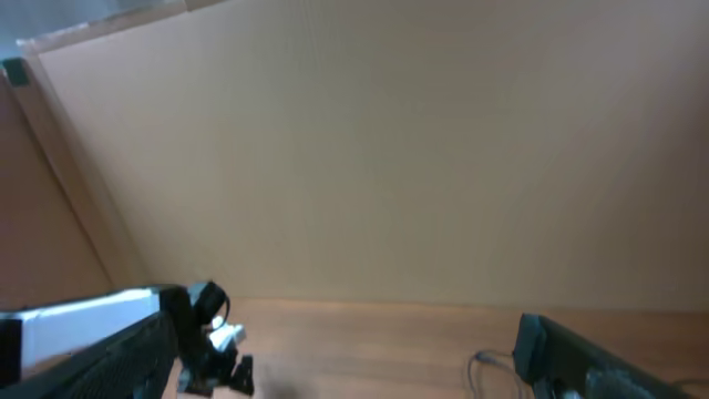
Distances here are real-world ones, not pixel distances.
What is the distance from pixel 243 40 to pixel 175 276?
77.0 centimetres

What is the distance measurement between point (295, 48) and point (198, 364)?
1.974 feet

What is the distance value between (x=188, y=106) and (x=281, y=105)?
23.9 cm

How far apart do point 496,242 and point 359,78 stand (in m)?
0.447

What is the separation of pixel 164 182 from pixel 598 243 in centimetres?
103.3

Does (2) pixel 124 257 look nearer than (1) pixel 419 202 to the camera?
No

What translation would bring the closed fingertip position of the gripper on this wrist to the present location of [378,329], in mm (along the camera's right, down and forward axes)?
(64, 275, 751)

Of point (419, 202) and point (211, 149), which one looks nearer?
point (419, 202)

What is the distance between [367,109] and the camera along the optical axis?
0.713 meters

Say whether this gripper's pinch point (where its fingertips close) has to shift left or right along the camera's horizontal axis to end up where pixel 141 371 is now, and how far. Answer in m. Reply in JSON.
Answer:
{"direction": "left", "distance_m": 0.047}

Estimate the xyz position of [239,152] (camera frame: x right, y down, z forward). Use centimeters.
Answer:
(-26.3, -10.8, 84.8)

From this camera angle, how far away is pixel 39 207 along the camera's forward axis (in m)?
0.895

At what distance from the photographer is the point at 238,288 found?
1.069 meters

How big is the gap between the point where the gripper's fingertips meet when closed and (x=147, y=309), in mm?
534

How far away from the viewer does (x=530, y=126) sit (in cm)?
64.6

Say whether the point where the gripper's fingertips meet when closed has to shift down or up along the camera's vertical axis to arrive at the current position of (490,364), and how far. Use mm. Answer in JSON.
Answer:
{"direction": "down", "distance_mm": 290}

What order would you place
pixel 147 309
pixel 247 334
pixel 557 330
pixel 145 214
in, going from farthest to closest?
pixel 145 214 → pixel 247 334 → pixel 147 309 → pixel 557 330

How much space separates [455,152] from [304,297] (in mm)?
587

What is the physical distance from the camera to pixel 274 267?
98.9 cm

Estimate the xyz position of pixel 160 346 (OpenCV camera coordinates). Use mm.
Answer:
(-46, 36, 87)

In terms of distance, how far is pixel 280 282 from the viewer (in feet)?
3.312

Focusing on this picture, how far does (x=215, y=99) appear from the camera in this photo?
79.9 centimetres

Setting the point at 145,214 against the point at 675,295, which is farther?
the point at 145,214

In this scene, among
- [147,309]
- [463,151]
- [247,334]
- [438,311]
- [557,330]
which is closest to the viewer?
[557,330]

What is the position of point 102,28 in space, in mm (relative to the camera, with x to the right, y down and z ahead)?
(-563, -385, 805)

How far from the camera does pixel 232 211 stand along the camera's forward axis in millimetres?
940

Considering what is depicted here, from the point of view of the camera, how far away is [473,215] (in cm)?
75.6
